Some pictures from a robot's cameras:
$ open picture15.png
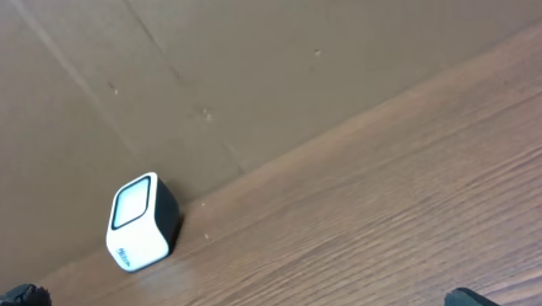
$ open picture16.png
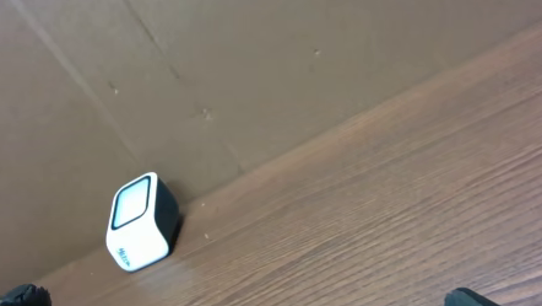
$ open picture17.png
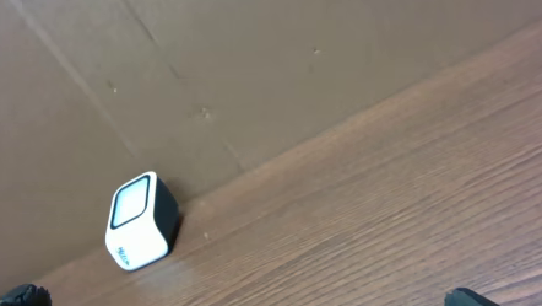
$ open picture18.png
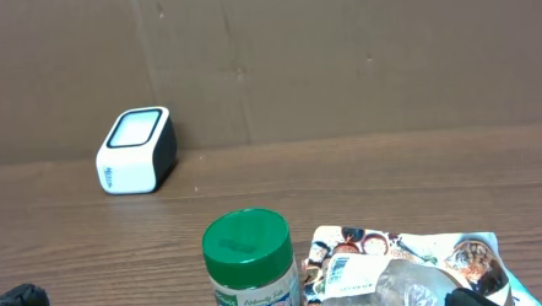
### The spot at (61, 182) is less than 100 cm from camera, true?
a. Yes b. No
a

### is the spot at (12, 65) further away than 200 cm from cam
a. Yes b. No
b

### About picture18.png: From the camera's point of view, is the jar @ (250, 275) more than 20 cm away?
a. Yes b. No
a

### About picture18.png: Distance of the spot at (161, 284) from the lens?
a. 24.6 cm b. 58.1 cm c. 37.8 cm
c

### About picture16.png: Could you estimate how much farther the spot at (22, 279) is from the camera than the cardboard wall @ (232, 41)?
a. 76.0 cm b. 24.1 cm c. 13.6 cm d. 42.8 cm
b

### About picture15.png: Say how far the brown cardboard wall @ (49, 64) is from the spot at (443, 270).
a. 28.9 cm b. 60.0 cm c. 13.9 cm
b

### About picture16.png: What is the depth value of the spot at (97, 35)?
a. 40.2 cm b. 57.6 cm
b

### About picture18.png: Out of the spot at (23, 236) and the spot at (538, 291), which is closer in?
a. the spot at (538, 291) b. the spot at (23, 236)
a

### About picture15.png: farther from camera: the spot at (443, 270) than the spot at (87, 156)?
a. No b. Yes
a

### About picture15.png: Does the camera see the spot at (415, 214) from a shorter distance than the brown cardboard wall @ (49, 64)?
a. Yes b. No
a

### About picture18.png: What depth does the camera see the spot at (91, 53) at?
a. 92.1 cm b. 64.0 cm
b

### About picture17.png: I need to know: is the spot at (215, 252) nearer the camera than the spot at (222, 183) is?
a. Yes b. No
a

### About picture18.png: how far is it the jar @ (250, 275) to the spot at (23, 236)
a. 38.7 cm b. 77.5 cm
a

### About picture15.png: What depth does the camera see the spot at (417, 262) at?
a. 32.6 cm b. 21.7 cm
a

